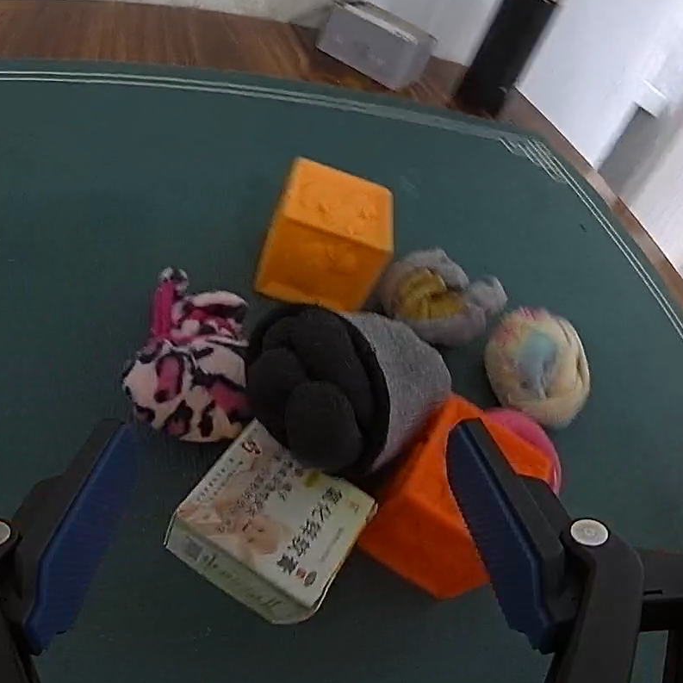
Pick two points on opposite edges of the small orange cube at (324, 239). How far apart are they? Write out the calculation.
Real span ≈ 5.9 cm
Edge pixels: (271, 221), (388, 262)
Apparent span = √((388 - 271)² + (262 - 221)²) = 124 px
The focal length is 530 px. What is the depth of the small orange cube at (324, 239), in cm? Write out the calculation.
Distance from the camera = focal length × real span / apparent span = 530 × 5.9 / 124 = 25.2 cm
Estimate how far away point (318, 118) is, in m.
0.428
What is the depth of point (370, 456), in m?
0.158
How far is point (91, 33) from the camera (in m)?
0.441
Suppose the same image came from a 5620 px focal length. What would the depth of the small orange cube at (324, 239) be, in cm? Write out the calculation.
Distance from the camera = focal length × real span / apparent span = 5620 × 5.9 / 124 = 267.4 cm
